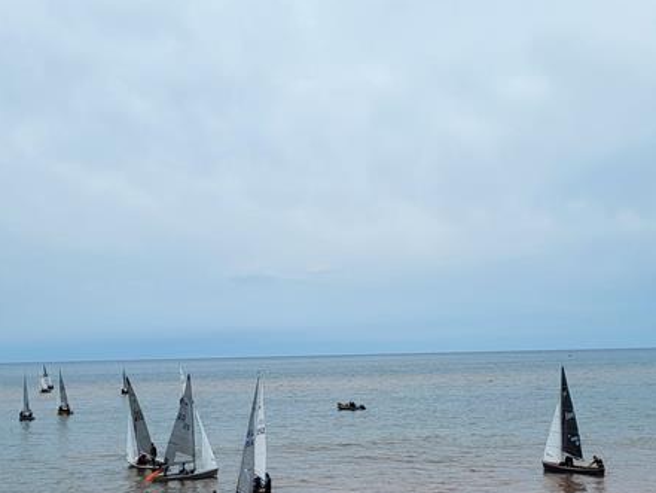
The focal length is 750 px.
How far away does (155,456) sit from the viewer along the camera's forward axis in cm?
4222

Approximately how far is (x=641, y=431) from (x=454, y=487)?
28.3 m

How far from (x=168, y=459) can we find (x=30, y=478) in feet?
28.2

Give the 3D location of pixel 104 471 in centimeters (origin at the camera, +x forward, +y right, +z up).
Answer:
(4193, -1273, -1288)

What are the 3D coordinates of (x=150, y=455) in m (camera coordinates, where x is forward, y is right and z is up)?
(41.80, -10.04, -11.89)

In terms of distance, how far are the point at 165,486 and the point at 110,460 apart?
11.4 meters

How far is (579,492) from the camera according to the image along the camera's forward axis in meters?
33.1

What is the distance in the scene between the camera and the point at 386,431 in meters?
60.4

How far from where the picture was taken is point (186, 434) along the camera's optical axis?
37.9m

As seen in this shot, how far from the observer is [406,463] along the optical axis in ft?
139

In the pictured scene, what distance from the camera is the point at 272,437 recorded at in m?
59.1

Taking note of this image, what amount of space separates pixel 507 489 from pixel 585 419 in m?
35.6

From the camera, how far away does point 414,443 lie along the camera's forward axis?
51451 millimetres

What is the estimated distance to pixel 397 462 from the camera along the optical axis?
43.0 meters

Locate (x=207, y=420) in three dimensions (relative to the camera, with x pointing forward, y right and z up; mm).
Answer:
(77462, -12613, -18373)

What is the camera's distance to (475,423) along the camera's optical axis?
63923mm
